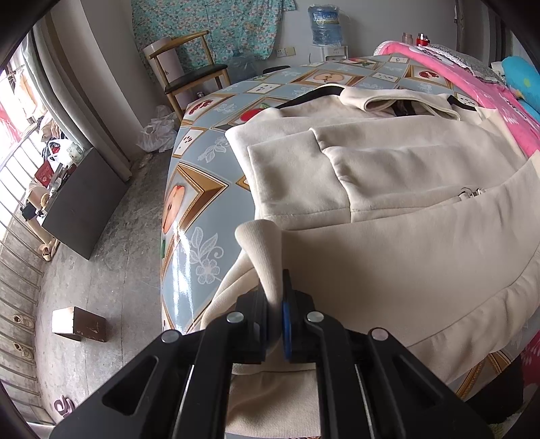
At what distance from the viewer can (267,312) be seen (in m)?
0.089

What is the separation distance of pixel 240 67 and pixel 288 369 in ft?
6.062

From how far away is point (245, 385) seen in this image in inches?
3.62

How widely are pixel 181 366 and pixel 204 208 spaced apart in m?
0.168

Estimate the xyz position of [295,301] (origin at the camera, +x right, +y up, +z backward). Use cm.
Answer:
(1.2, -3.4, -9.1)

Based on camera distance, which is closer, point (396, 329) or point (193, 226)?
point (396, 329)

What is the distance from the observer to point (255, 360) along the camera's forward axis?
68 millimetres

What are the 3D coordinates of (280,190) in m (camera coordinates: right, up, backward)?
(0.008, 0.029, -0.163)

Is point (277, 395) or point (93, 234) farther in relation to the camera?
point (93, 234)

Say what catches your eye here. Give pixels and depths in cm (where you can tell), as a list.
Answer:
- wooden chair (192, 74): 102.8 cm
- small box (79, 324)
- large cream jacket (387, 188): 14.7 cm
- patterned blue cloth (202, 155): 26.6 cm
- water dispenser (325, 30)
- dark cabinet (84, 202)

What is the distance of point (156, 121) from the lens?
1212mm

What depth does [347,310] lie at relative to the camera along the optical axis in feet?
0.364

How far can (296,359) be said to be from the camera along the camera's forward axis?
0.222 feet

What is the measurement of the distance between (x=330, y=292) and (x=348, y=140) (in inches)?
6.00

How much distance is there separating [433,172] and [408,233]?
0.092 meters

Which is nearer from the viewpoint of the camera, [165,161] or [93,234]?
[93,234]

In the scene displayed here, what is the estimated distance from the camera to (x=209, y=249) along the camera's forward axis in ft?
0.584

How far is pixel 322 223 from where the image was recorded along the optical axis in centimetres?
14.2
